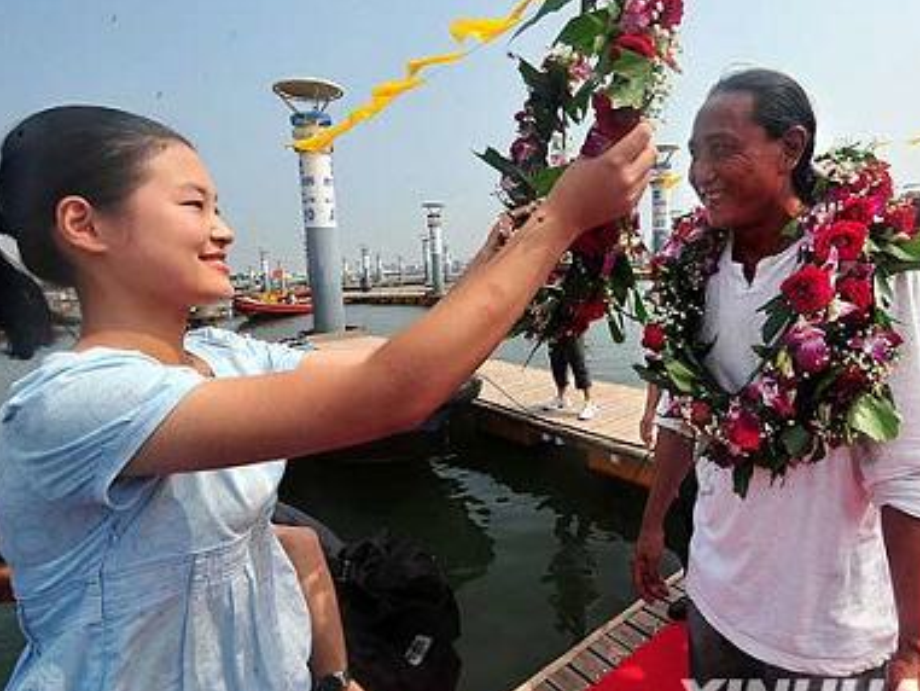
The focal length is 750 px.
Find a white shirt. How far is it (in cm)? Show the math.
Position in the image: (824, 506)
Endpoints: (790, 670), (897, 279)
Size in the image = sqrt((897 - 790)**2 + (670 - 279)**2) = 405 px
Actual size ~ 66.3 cm
Distance from the camera = focal length * actual size / size in the image = 750 * 66.3 / 405 = 122.8 cm
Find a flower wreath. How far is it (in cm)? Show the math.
Position in the image: (798, 327)
Endpoints: (701, 453), (899, 199)
Size in the image = sqrt((899 - 701)**2 + (453 - 199)**2) = 322 px
Actual size ~ 52.4 cm
Distance from the camera = focal length * actual size / size in the image = 750 * 52.4 / 322 = 122.0 cm
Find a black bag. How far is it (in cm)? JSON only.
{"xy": [399, 631], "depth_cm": 132.9}
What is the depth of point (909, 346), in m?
1.17
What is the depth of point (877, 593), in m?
1.23
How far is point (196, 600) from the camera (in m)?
0.86
